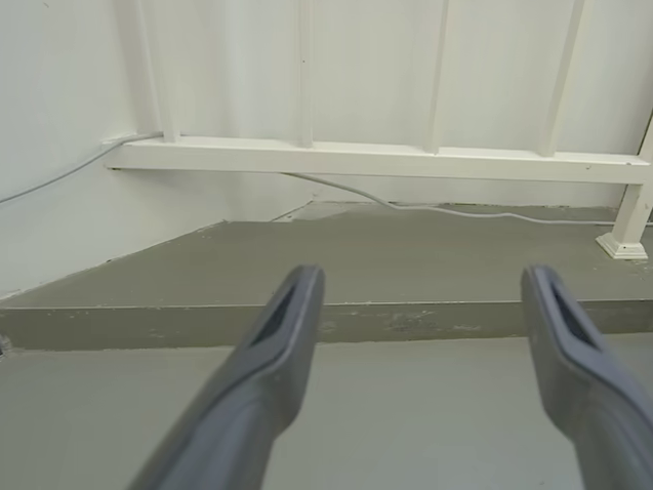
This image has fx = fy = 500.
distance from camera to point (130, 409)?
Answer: around 26.6 in
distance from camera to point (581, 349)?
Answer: around 3.2 in
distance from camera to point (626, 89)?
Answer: around 37.1 in
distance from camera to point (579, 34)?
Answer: around 26.5 in
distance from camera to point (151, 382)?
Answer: around 28.0 in
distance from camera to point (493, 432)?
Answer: around 24.7 in
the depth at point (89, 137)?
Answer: around 28.6 in
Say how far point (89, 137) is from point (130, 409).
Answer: around 14.4 in
